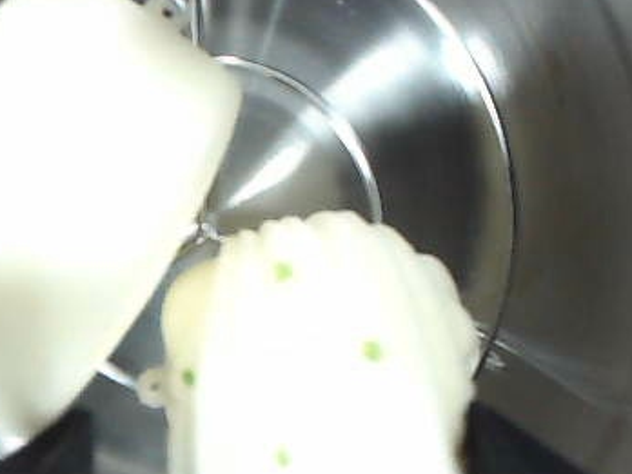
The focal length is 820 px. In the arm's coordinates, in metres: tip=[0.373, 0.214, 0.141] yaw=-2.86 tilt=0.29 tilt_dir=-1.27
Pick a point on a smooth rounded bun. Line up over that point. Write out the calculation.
Smooth rounded bun: pixel (28, 258)
Where the gripper would land: (284, 434)
Error right in the image ≈ -0.032 m
Error up in the image ≈ 0.028 m
Image right, in the arm's axes = (cos(yaw), sin(yaw)) = (cos(-2.86), sin(-2.86)) = (-0.961, -0.278)
Image up, in the arm's axes = (-sin(yaw), cos(yaw)) = (0.278, -0.961)
Move = error right × image right + error up × image up = -0.032 × (-0.961, -0.278) + 0.028 × (0.278, -0.961) = (0.039, -0.018) m
Goal = tip + move = (0.373, 0.214) + (0.039, -0.018) = (0.412, 0.196) m
Distance to move = √(0.039² + (-0.018)²) = 0.043 m
Lined up before moving (within 0.02 m)? 0.043 ≥ 0.02, so no
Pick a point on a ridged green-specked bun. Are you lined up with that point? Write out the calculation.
Ridged green-specked bun: pixel (318, 402)
Where the gripper would land: (284, 434)
Error right in the image ≈ 0.005 m
Error up in the image ≈ 0.009 m
Image right, in the arm's axes = (cos(yaw), sin(yaw)) = (cos(-2.86), sin(-2.86)) = (-0.961, -0.278)
Image up, in the arm's axes = (-sin(yaw), cos(yaw)) = (0.278, -0.961)
Move = error right × image right + error up × image up = 0.005 × (-0.961, -0.278) + 0.009 × (0.278, -0.961) = (-0.002, -0.010) m
Goal = tip + move = (0.373, 0.214) + (-0.002, -0.010) = (0.371, 0.204) m
Distance to move = √((-0.002)² + (-0.010)²) = 0.010 m
Lined up (within 0.02 m)? 0.010 < 0.02, so yes
